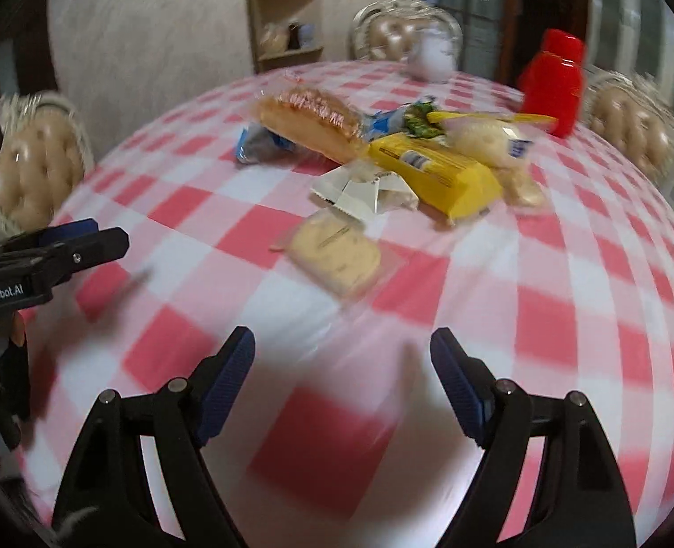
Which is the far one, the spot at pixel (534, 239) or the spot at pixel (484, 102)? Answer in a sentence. Between the spot at pixel (534, 239) and the spot at pixel (484, 102), the more distant from the lens is the spot at pixel (484, 102).
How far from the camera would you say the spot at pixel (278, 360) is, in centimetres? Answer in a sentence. The camera sees the spot at pixel (278, 360) at a depth of 14.3 centimetres.
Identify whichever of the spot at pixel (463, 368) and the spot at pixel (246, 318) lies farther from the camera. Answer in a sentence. Out of the spot at pixel (463, 368) and the spot at pixel (246, 318), the one further from the camera is the spot at pixel (246, 318).
